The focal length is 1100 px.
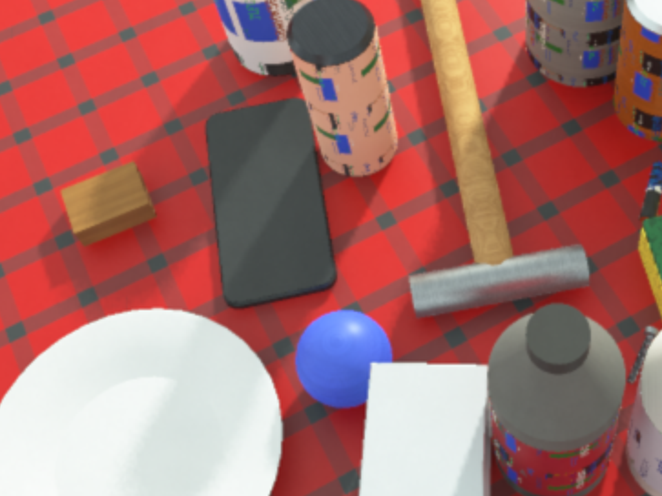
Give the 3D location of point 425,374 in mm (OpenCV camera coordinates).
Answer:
(52, 68, 598)

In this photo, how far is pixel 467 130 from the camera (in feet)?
2.382

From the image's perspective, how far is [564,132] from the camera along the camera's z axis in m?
0.743

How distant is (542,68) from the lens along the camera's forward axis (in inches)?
29.76

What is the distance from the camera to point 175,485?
67.0 centimetres

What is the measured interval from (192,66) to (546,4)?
10.69 inches

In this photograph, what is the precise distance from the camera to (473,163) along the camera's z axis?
2.341ft

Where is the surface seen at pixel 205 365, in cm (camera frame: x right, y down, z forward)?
(-7.6, 7.1, 69.5)

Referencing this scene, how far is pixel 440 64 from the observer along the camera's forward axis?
0.758 m

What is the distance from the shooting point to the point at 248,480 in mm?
653

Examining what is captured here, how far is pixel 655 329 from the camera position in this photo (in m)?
0.658
